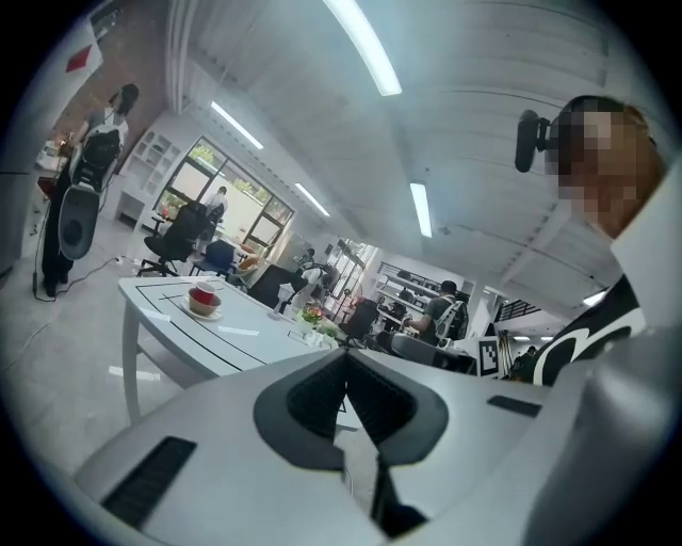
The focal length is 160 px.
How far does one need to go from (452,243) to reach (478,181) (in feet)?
4.924

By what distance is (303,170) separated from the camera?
2785 millimetres

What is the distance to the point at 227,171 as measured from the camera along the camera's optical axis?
3.184m

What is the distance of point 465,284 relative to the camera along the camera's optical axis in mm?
3218

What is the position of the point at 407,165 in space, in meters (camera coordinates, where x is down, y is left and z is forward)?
(-1.325, -0.803, 1.720)

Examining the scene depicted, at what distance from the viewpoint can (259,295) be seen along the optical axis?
143.6cm

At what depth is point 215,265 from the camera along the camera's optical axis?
6.336 ft

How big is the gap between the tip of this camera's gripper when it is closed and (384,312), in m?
3.320

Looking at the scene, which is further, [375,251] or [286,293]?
[375,251]

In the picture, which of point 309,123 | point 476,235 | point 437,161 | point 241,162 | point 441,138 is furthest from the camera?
point 241,162

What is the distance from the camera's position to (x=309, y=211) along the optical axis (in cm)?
500.2

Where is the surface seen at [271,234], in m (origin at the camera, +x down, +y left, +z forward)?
(-1.202, 2.272, 4.785)

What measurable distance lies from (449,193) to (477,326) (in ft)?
12.906

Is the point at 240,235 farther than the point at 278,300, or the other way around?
the point at 240,235

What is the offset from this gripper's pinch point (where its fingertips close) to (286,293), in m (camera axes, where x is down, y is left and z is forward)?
(0.051, 0.281, 0.635)

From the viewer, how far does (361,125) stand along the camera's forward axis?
1.568 m

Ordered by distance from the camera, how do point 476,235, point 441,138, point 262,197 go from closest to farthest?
1. point 441,138
2. point 476,235
3. point 262,197

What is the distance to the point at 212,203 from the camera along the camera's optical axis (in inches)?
94.36

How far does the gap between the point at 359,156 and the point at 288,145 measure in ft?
4.397

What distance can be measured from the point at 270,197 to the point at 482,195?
4925 mm

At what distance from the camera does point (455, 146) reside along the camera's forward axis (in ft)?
4.047

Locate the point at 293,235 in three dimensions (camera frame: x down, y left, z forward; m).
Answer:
(-1.113, 1.490, 4.677)

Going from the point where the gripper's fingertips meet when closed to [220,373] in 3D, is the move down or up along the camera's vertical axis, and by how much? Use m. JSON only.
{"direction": "down", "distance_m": 0.174}

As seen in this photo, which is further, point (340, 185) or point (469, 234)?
point (340, 185)

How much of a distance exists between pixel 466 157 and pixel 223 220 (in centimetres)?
496.6

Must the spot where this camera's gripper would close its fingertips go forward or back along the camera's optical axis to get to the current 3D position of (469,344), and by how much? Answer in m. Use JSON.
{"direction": "forward", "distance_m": 0.082}

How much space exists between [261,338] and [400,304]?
3123 mm
